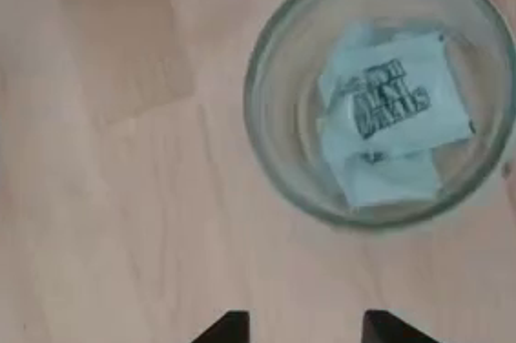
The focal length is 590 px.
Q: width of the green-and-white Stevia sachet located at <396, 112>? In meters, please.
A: 0.040
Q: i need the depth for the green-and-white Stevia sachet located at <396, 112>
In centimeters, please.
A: 17.2
